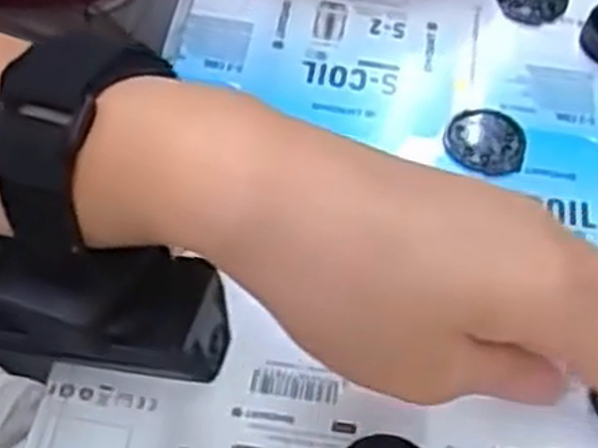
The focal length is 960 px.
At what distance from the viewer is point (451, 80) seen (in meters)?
0.372

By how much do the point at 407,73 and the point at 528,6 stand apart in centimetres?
6.5

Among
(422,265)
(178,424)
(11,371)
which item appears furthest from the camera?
(11,371)

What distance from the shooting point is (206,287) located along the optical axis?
0.264 metres

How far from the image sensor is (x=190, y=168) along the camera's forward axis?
215 millimetres

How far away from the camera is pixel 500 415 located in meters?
0.289

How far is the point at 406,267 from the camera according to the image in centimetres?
20.8

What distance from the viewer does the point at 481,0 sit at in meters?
0.400

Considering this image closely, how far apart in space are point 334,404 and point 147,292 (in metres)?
0.073

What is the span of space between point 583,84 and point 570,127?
23 millimetres

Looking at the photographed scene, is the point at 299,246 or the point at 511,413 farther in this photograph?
the point at 511,413

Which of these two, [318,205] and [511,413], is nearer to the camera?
[318,205]

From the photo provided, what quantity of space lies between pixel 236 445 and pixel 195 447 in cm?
1.2

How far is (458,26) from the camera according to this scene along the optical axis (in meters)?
0.388

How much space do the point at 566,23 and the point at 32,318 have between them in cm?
25.1

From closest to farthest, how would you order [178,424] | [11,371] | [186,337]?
1. [186,337]
2. [178,424]
3. [11,371]

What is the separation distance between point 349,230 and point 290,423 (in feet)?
0.323

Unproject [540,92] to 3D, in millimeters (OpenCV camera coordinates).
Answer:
(94, -51, 372)

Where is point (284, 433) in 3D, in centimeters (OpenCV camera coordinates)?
(-0.4, 6.2, 28.6)

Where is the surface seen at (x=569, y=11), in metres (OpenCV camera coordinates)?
(0.112, -0.088, 0.396)

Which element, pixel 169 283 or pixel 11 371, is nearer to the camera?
pixel 169 283

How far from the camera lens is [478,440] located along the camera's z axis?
28.5 cm

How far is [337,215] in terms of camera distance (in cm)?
21.0
